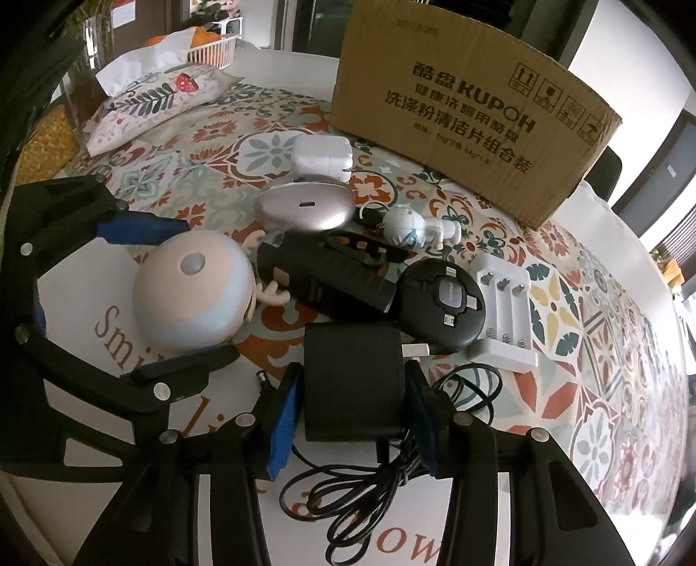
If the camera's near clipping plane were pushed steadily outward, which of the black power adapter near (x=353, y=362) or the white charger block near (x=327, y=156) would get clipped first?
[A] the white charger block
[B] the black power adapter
B
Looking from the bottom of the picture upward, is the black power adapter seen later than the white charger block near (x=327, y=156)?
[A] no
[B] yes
A
